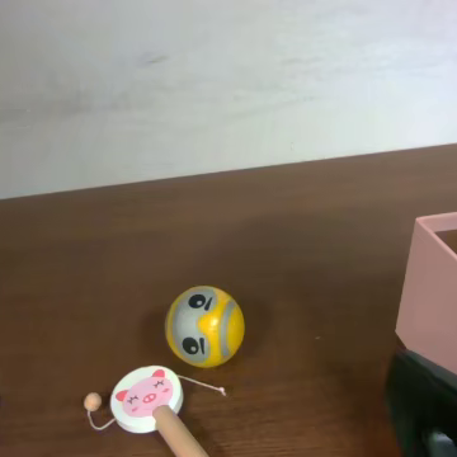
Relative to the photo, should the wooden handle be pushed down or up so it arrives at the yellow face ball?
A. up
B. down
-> A
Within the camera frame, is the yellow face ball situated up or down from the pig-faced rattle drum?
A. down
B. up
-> B
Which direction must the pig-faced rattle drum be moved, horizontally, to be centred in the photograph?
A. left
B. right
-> B
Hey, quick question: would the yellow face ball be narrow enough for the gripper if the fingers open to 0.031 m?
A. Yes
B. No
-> B
